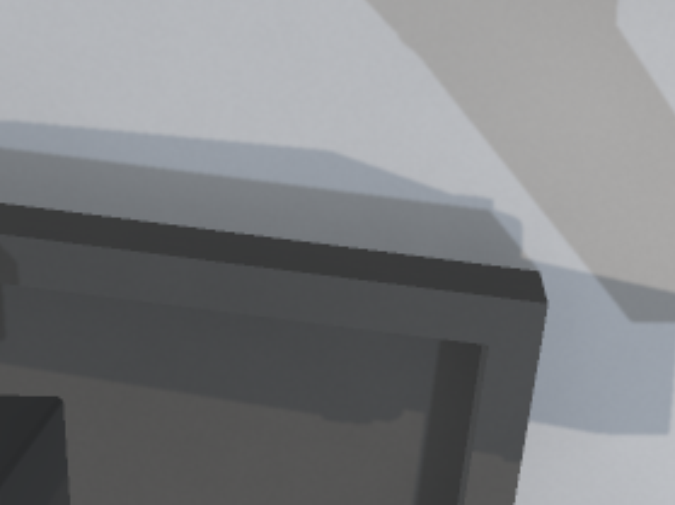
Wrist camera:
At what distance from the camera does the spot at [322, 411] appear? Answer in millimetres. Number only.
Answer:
142
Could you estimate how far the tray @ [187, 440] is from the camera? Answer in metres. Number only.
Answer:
0.145
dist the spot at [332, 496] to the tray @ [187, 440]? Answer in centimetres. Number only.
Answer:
1.9
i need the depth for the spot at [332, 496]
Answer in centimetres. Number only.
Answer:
14.6
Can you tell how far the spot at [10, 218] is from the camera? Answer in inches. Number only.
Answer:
5.3
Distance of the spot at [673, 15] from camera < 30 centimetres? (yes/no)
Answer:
Yes.
